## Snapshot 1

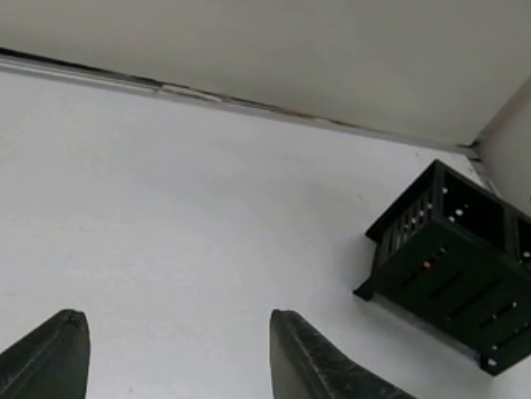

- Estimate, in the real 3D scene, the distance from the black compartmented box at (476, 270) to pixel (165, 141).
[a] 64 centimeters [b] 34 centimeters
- [b] 34 centimeters
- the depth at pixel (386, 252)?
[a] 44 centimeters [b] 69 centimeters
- [b] 69 centimeters
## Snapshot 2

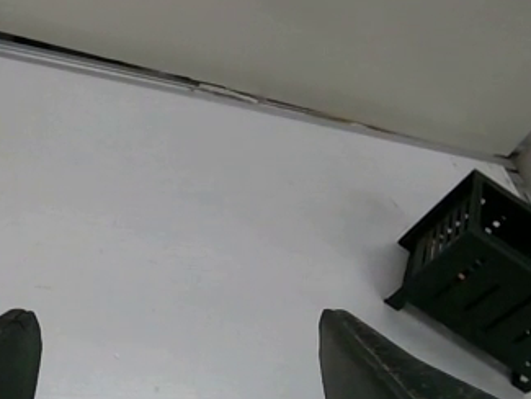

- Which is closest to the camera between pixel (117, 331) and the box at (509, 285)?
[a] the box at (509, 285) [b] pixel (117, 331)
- [b] pixel (117, 331)
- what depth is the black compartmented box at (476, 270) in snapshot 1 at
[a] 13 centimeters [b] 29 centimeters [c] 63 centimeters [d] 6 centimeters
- [c] 63 centimeters
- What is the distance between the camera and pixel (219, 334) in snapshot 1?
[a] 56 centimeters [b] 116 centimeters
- [a] 56 centimeters
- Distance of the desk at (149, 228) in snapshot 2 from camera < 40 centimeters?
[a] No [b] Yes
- [a] No
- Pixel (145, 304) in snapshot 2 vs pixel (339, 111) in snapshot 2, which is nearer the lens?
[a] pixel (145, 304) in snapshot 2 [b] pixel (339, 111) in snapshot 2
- [a] pixel (145, 304) in snapshot 2
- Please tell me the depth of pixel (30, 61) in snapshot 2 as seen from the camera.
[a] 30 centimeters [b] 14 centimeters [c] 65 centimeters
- [c] 65 centimeters
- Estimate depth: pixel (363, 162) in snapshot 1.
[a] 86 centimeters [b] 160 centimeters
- [a] 86 centimeters
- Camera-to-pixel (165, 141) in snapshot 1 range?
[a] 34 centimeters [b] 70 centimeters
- [b] 70 centimeters
